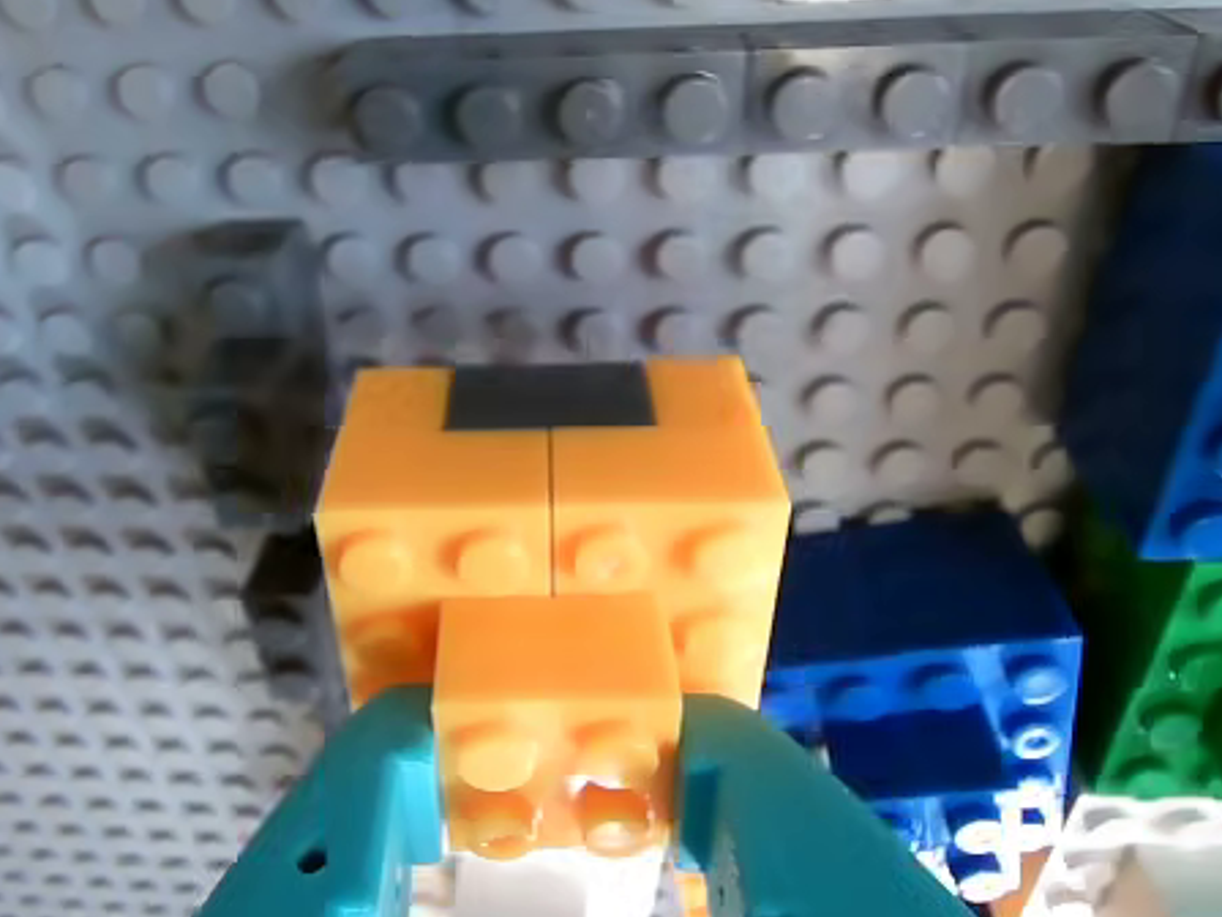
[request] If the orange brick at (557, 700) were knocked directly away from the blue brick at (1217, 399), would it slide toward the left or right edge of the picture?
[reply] left
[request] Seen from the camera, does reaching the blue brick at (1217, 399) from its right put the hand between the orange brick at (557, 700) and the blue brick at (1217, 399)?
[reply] no
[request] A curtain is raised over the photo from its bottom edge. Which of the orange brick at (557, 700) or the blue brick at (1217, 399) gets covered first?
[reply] the orange brick
